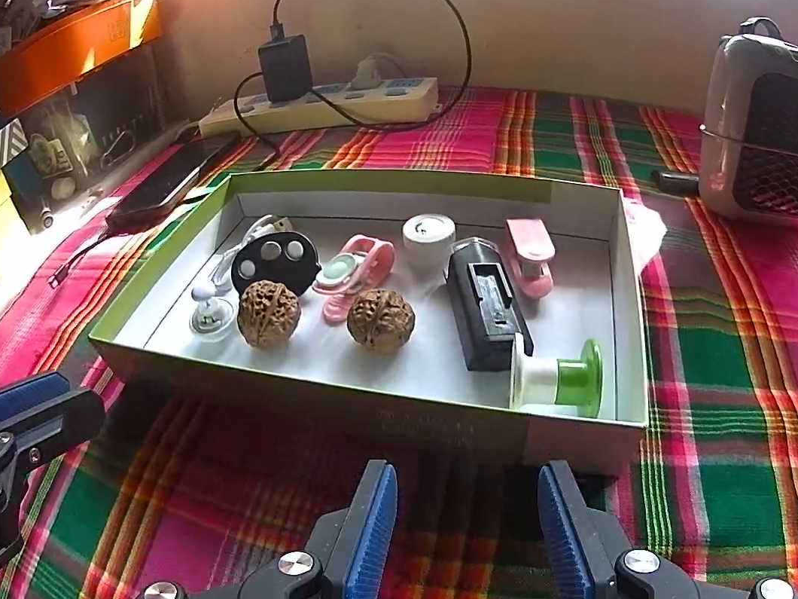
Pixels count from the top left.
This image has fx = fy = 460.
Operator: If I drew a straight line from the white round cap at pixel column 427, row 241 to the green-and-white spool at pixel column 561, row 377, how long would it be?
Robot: Looks like 4.1 inches.
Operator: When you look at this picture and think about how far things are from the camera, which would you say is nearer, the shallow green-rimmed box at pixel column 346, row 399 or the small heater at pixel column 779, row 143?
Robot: The nearer one is the shallow green-rimmed box.
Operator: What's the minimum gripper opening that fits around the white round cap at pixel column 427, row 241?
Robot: Around 1.0 inches across.
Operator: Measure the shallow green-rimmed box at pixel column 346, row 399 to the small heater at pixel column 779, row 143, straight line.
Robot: Looks like 11.3 inches.
